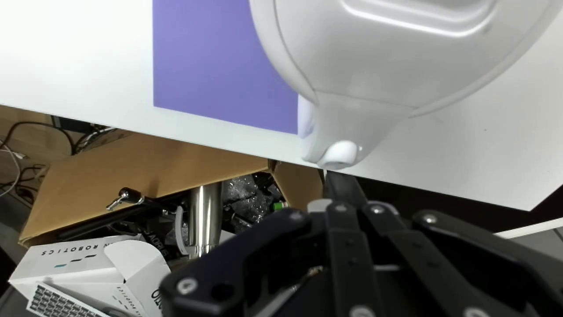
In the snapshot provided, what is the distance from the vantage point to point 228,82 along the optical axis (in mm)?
338

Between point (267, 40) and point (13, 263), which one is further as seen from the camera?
point (13, 263)

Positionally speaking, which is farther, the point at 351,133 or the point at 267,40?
the point at 351,133

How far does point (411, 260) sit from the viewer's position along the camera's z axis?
9.1cm

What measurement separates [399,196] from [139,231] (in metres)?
0.791

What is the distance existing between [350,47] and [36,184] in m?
1.729

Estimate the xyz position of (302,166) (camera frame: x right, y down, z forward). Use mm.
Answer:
(59, 19, 973)

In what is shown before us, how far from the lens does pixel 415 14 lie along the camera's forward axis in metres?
0.124

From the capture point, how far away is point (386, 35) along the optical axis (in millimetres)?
128

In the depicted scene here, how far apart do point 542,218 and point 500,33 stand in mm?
983

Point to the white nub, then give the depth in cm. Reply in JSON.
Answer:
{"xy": [340, 153], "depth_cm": 17.7}

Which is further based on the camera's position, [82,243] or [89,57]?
[82,243]

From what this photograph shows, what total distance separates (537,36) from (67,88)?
0.390 meters

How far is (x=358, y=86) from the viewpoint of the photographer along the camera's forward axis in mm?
144

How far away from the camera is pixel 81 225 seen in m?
0.855

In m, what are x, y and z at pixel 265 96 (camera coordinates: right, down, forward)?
(-0.019, -0.069, 0.351)

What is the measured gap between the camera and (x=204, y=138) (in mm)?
385

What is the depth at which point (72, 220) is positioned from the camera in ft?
2.747
